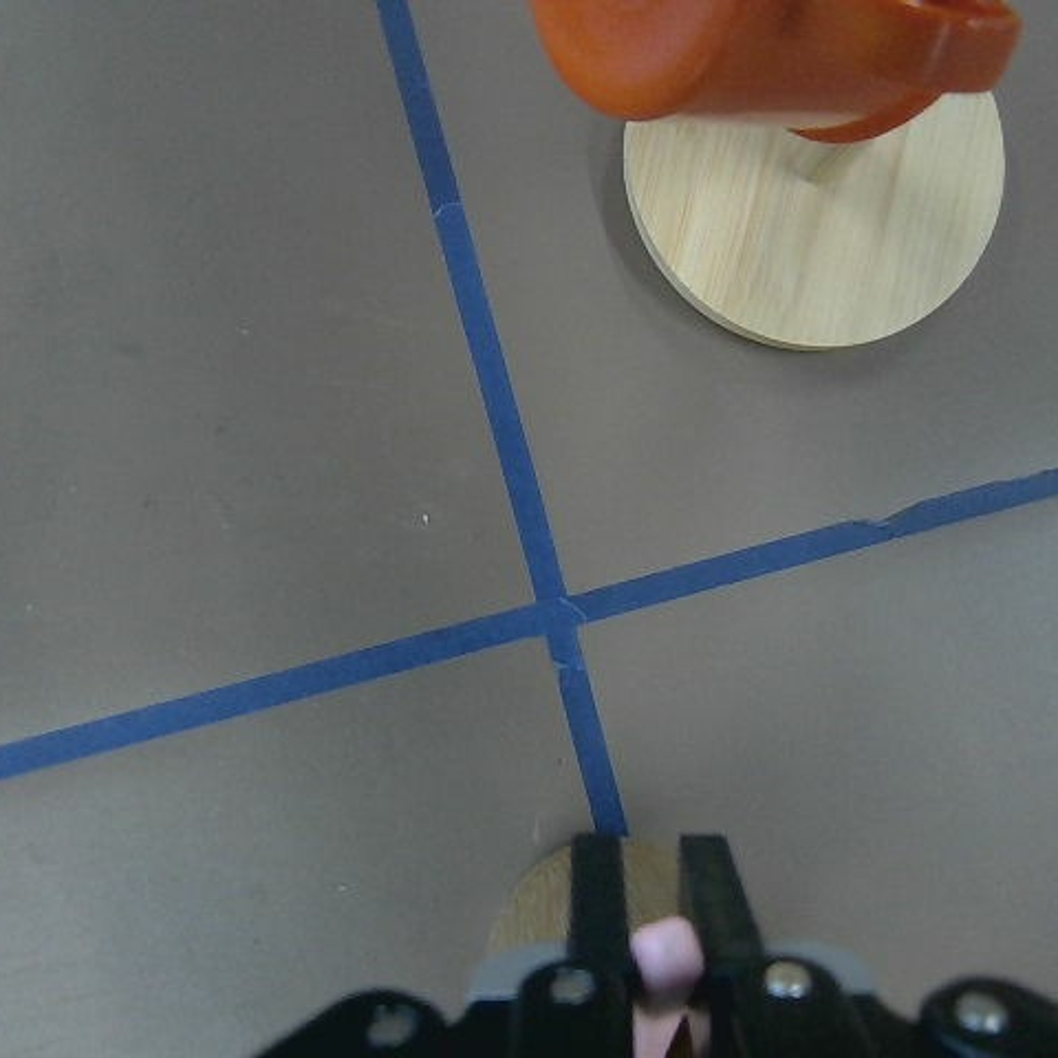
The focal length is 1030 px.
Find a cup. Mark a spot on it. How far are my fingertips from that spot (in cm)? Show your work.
Where the fingertips would meet: at (650, 898), depth ≈ 16.0 cm
Cup: at (838, 71), depth ≈ 18.4 cm
Forward = object depth − fingertip depth = 18.4 − 16.0 = 2.4 cm
Right of the fingertips ≈ 3.6 cm
Down from the fingertips ≈ -14.0 cm
Total distance = √(forward² + right² + down²) = √(2.4² + 3.6² + (-14.0)²) = 14.7 cm
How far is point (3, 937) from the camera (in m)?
0.31
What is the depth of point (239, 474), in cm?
31.9
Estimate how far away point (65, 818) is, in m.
0.31
